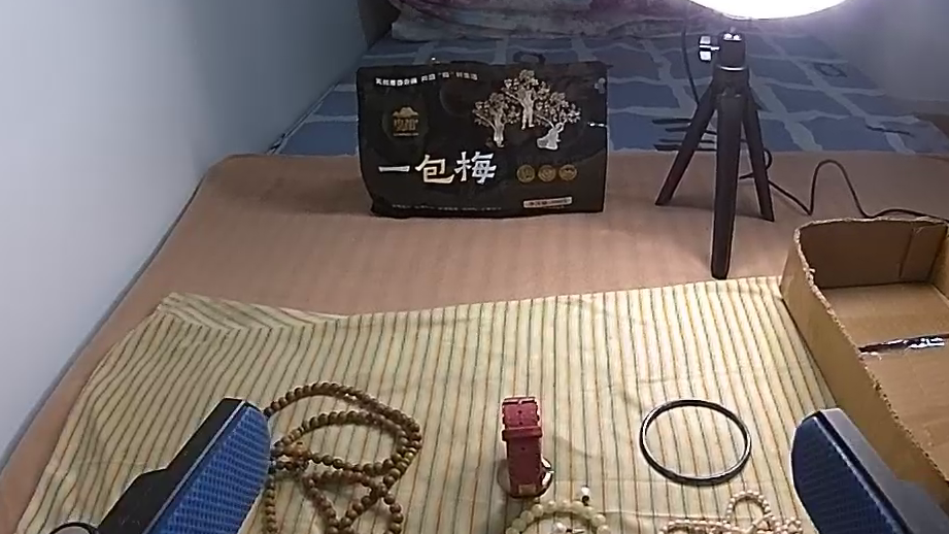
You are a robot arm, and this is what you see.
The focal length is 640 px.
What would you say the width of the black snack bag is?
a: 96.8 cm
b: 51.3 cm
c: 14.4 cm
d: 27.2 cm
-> c
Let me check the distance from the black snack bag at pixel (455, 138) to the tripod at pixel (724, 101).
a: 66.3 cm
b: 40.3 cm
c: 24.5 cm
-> c
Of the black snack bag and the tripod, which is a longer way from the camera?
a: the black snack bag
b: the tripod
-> a
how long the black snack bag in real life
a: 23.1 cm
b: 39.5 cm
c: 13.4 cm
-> a
